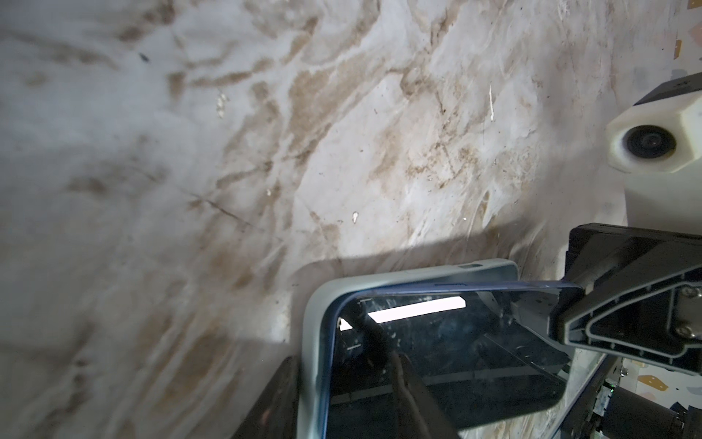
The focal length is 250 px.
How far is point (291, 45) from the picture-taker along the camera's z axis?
83 millimetres

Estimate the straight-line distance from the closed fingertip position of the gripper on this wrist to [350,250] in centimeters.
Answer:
4.4

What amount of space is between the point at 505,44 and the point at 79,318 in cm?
22.0

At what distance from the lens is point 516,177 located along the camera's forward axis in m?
0.169

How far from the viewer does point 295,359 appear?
0.301ft

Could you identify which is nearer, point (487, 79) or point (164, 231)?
point (164, 231)

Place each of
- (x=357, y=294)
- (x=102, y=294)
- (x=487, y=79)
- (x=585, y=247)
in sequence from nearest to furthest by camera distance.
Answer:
(x=102, y=294) → (x=357, y=294) → (x=487, y=79) → (x=585, y=247)

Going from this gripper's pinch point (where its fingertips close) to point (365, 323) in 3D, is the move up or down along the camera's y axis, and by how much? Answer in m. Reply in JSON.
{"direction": "up", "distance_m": 0.017}

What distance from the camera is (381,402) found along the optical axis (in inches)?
4.06

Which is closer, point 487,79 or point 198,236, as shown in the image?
point 198,236

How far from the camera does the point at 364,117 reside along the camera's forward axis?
0.101 m

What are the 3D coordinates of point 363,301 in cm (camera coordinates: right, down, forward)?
(0.7, 2.5, 9.3)

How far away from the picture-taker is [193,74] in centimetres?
7.0

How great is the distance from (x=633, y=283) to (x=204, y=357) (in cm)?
20.3

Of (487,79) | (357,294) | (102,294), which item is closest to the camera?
(102,294)

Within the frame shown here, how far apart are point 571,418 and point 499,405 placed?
26.5cm

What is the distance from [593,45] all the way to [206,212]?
31.7 centimetres

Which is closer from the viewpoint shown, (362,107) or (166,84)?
(166,84)

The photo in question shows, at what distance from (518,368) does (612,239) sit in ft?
0.338

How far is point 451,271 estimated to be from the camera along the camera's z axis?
0.122 m

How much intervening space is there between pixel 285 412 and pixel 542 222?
0.223 meters

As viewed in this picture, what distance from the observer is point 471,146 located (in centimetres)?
14.0

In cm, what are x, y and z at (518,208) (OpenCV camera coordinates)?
(12.2, -1.5, 17.5)

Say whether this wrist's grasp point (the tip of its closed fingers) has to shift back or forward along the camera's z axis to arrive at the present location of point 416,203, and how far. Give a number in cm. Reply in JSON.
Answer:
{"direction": "forward", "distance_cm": 2.8}

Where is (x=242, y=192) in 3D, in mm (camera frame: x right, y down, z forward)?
(-34, -12, 80)

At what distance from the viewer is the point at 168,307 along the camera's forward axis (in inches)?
2.89

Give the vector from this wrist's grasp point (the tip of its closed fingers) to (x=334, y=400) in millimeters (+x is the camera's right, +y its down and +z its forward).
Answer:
(-4, 11, 1)
